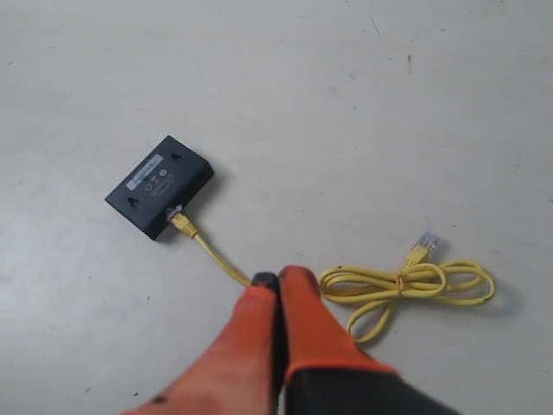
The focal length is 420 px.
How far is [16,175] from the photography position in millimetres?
432

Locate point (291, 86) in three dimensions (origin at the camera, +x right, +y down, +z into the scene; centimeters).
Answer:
(1.7, -10.5, 43.0)

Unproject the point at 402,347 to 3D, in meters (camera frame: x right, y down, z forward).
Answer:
(0.091, 0.113, 0.307)

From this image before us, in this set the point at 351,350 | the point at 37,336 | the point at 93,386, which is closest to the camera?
the point at 351,350

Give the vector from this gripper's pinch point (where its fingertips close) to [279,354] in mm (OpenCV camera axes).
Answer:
(-1, 6, -18)

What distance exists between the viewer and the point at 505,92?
38.9 cm

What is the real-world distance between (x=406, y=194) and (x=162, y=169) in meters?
0.212

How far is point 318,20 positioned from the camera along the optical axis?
1.524ft

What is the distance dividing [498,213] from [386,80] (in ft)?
0.526

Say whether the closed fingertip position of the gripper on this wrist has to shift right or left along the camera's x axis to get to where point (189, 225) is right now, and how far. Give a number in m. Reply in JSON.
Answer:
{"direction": "left", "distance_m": 0.074}

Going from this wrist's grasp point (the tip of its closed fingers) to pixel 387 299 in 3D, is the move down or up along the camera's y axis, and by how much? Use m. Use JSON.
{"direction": "down", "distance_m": 0.047}

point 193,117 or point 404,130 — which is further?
point 193,117

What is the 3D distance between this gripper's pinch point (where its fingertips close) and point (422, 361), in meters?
0.225

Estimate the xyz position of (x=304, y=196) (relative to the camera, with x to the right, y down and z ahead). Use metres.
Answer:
(0.026, 0.006, 0.373)

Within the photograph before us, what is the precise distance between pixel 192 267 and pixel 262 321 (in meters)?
0.281

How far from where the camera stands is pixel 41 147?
44.4cm

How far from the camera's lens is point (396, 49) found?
1.410ft

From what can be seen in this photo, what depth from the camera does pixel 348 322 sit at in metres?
0.317

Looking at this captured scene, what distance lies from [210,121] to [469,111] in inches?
9.56

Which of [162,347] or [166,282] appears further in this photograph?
[166,282]

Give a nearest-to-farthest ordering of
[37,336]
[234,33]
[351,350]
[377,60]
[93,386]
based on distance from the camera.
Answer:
[351,350] → [93,386] → [37,336] → [377,60] → [234,33]

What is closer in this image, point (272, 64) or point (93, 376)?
point (93, 376)

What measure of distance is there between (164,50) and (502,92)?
34.8 centimetres

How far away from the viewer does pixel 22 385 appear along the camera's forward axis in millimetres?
337

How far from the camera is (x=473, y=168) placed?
361 mm

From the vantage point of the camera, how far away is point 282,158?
0.393 metres

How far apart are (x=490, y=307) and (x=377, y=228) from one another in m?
0.097
